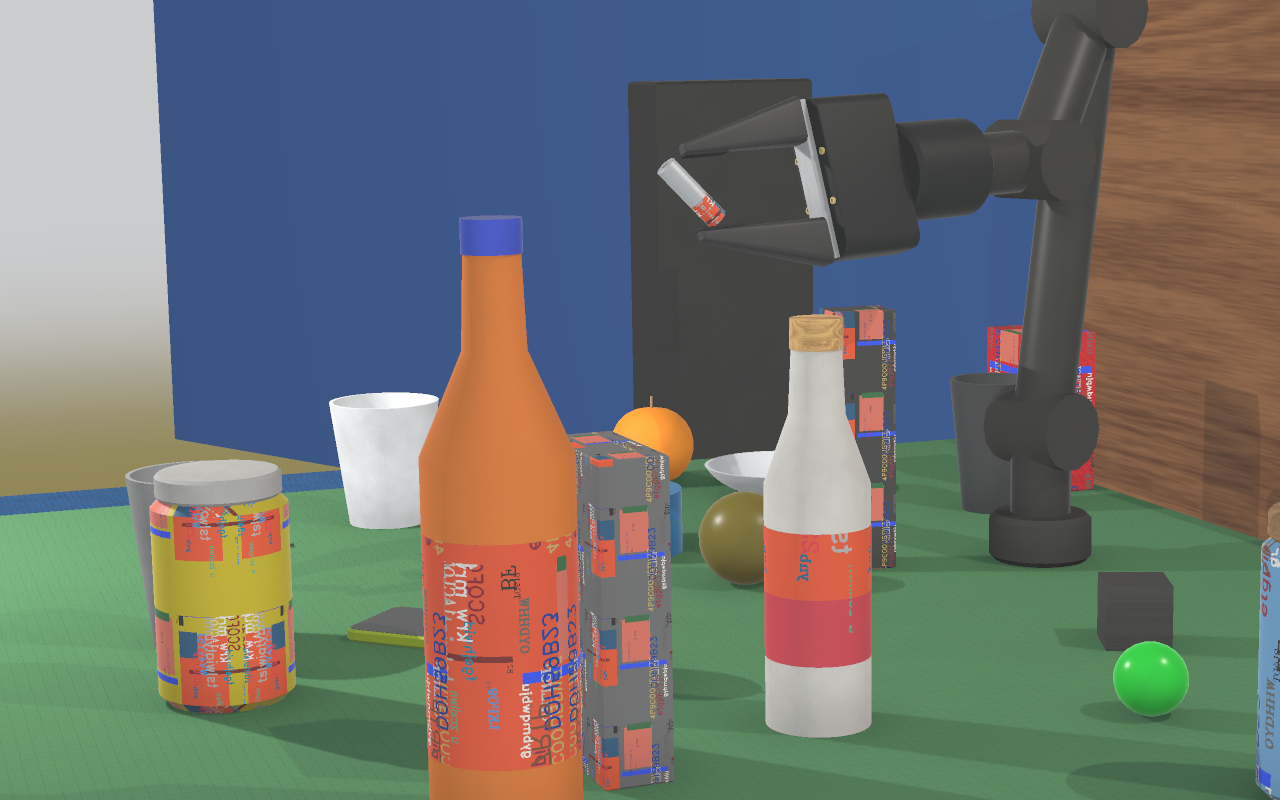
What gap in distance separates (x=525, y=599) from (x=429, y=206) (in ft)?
15.36

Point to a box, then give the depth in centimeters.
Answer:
(624, 610), 114.8 centimeters

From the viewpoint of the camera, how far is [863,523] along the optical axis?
4.058 ft

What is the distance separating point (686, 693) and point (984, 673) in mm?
185

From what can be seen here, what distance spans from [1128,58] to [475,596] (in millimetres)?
1249

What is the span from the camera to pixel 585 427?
17.702ft

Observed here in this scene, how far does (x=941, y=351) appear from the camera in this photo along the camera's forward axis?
4656 mm

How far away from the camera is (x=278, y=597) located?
4.316 ft

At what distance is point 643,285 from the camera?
10.090 feet

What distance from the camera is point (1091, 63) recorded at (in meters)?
1.61

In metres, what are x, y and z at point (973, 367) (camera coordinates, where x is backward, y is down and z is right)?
(-4.606, -0.067, 0.686)

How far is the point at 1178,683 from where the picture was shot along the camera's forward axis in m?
1.25

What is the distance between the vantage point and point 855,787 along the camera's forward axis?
115.8 centimetres

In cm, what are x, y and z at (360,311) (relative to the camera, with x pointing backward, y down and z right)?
(-591.3, -23.4, -73.8)

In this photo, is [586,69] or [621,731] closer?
[621,731]

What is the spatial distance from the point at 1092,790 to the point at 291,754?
0.43m

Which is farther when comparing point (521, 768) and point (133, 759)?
point (133, 759)

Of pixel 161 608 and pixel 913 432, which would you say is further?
pixel 913 432

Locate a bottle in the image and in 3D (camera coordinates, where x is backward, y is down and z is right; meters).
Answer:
[499,553], at (-1.051, 0.072, -0.066)
